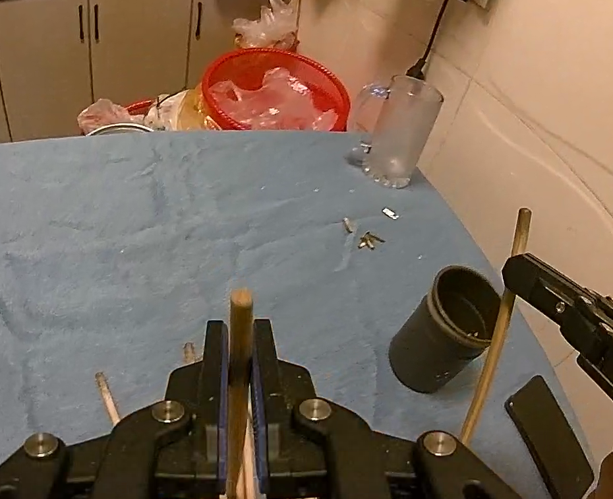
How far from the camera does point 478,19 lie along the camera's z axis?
0.586 meters

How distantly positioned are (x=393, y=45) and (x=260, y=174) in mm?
531

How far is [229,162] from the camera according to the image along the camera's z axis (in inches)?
21.11

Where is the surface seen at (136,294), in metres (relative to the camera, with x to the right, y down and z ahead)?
(-0.161, 0.045, 0.360)

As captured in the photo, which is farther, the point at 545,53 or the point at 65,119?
the point at 65,119

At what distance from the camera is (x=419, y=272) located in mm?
489

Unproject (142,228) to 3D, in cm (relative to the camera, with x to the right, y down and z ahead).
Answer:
(-17.8, -2.2, 41.6)

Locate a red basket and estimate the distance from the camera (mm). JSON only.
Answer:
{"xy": [275, 96], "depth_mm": 779}

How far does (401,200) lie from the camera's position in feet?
1.910

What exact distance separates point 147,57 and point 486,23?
117.9cm

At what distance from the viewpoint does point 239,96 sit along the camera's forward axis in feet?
2.439

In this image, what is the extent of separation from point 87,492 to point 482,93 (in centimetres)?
74.2

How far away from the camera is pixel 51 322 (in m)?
0.311

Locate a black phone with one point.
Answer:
(552,442)

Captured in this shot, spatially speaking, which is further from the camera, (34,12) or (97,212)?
(34,12)

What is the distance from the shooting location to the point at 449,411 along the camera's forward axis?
0.366 m

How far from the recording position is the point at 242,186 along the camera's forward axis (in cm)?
50.8

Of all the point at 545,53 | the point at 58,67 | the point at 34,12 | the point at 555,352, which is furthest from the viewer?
the point at 58,67

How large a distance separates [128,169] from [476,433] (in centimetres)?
50.9
